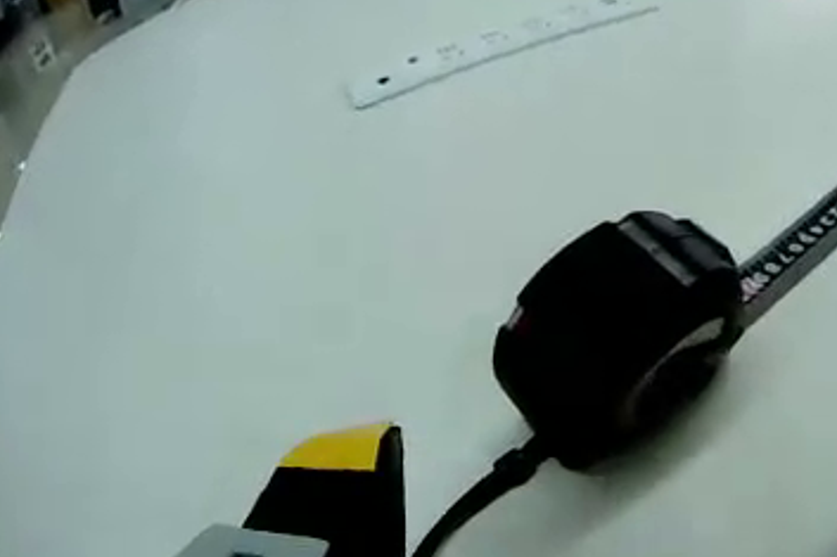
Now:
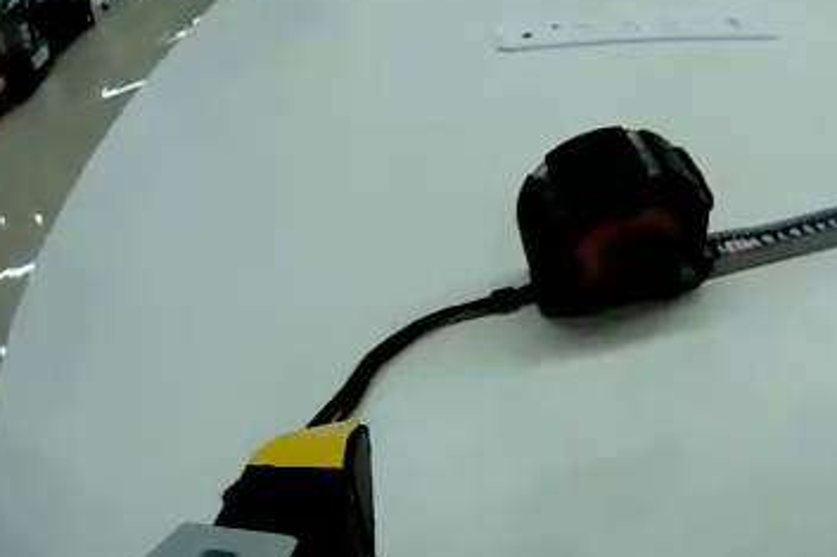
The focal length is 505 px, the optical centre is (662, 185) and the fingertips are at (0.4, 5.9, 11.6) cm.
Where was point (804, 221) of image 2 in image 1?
[798, 230]
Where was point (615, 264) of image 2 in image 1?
[649, 396]
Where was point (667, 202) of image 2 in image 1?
[710, 309]
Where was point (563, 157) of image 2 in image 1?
[546, 289]
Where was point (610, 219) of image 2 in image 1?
[650, 361]
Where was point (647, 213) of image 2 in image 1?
[691, 334]
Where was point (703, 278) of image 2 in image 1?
[729, 348]
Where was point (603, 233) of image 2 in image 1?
[644, 380]
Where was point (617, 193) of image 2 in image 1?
[648, 323]
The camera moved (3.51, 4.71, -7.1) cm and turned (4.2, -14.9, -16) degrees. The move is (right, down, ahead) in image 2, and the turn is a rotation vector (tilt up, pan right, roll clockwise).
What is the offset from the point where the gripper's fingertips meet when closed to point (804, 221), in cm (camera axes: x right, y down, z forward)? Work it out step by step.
In image 1: (798, 230)
Lens distortion: small
Without the rotation = (798, 230) rotated by (-4.2, 14.9, 16) degrees = (928, 335)
Shift in x = 928 − 804 = 124 px
Pixels from centre = 928 − 662 = 266 px
Depth = (focal length × move right − pixels from centre × move ahead) / shift = (505 × 3.51 − 266 × (-7.1)) / 124 = (1772.55 − (-1888.6)) / 124 = 3661.15 / 124 = 29.5 cm
Right of the camera ≈ 8.6 cm
Down from the camera ≈ 2.2 cm
From the fingertips = (right, down, depth) − fingertips = (8.6, 2.2, 29.5) − (0.4, 5.9, 11.6) = (8.2, -3.7, 17.9) cm
Would the fingertips close on that exact spot? no
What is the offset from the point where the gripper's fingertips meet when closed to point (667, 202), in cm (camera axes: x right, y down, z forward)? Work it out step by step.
In image 1: (710, 309)
Lens distortion: small
Without the rotation = (710, 309) rotated by (-4.2, 14.9, 16) degrees = (805, 385)
Shift in y = 385 − 202 = 183 px
Pixels from centre = 385 − 185 = 200 px
Depth = (focal length × move down − pixels from centre × move ahead) / shift = (505 × 4.71 − 200 × (-7.1)) / 183 = (2378.55 − (-1420)) / 183 = 3798.55 / 183 = 20.8 cm
Right of the camera = (x − centre x) × depth / focal length = (667 − 662) × 20.8 / 505 = 0.2 cm
Down from the camera = (y − centre y) × depth / focal length = (202 − 185) × 20.8 / 505 = 0.7 cm
From the fingertips = (right, down, depth) − fingertips = (0.2, 0.7, 20.8) − (0.4, 5.9, 11.6) = (-0.2, -5.2, 9.2) cm
Would the fingertips close on that exact spot? no
